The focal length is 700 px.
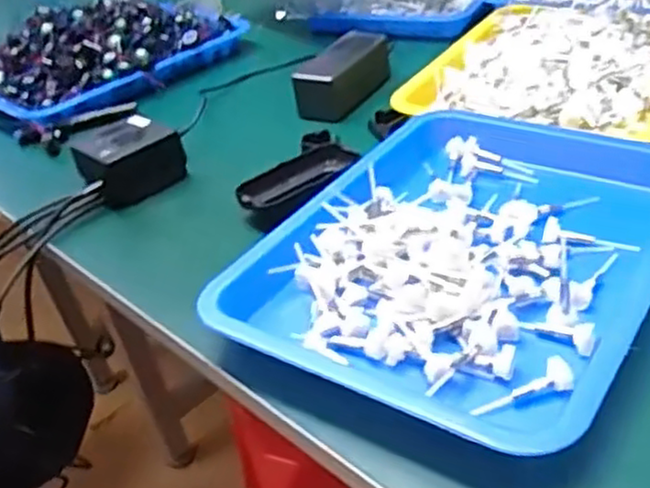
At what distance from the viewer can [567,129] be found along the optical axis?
0.61 m

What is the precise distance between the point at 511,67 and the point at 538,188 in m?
0.18

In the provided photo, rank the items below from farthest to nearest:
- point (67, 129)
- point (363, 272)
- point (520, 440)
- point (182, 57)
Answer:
point (182, 57)
point (67, 129)
point (363, 272)
point (520, 440)

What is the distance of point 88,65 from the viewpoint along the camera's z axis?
865 mm

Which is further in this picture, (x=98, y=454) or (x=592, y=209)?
(x=98, y=454)

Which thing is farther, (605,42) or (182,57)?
(182,57)

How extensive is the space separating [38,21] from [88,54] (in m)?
0.09

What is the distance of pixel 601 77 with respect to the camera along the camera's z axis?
0.65m

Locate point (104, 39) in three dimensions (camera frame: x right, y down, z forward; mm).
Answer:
(-272, -255, 905)

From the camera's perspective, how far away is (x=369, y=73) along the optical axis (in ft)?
2.54

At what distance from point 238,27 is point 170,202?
0.38 meters

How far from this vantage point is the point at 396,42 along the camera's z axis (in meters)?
0.89

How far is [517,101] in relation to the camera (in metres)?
0.65

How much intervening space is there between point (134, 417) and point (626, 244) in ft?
4.16

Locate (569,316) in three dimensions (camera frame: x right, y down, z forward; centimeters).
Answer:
(15.5, 4.5, 43.1)

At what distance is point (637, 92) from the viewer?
648 millimetres

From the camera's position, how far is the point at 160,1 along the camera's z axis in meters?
1.08

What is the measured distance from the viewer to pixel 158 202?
696 millimetres

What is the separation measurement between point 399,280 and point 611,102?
30.8cm

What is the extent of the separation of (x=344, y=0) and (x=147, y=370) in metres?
0.80

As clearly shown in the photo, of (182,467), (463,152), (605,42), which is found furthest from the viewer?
(182,467)

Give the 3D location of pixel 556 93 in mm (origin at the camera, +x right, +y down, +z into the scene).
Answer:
(217, -140, 639)
